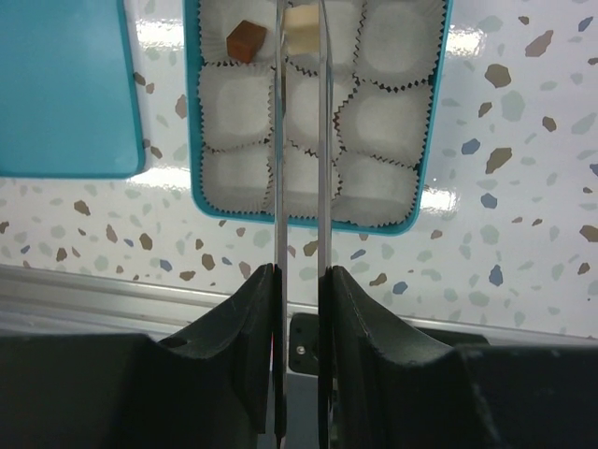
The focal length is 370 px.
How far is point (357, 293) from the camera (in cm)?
11.0
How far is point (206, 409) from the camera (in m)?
0.06
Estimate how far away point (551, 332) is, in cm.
35.2
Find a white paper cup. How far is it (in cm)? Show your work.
Location: (383, 123)
Endpoints: (340, 111), (427, 127)
Size in pixels = sqrt((427 - 340)^2 + (127 - 111)^2) = 88 px
Real size: about 6.9 cm
Depth = focal length * real size / size in pixels = 370 * 6.9 / 88 = 29.0 cm
